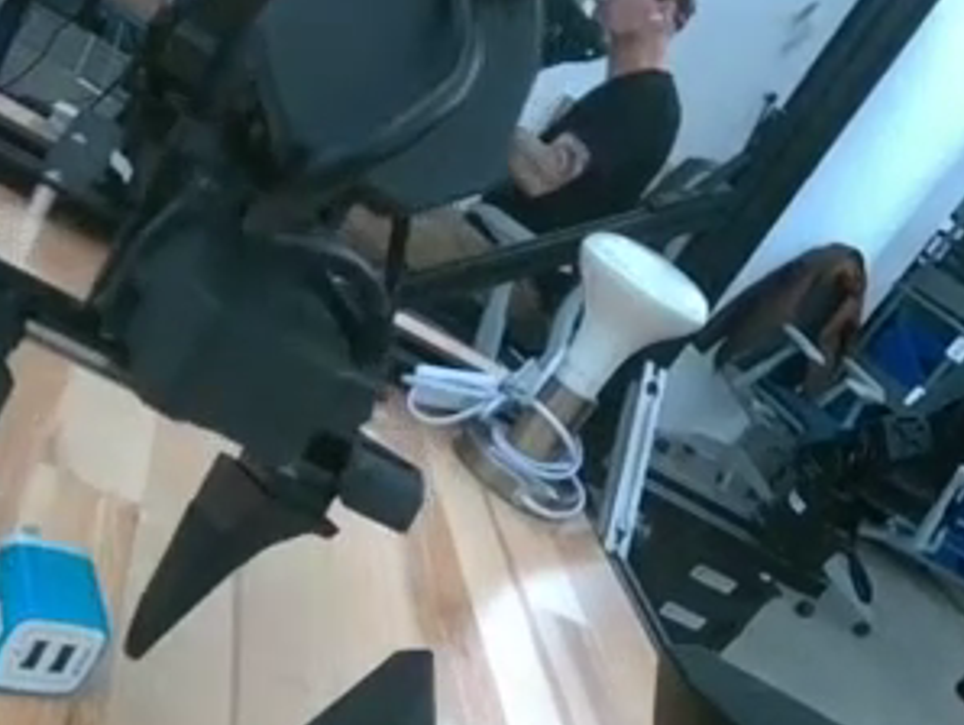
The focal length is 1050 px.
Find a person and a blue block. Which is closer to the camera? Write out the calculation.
Person: at (603, 98), depth ≈ 222.1 cm
Blue block: at (43, 619), depth ≈ 31.0 cm
Depths: 31.0 < 222.1
Closer to the camera: blue block
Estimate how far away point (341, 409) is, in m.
0.281
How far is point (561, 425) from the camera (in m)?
0.713
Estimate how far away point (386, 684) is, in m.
0.095
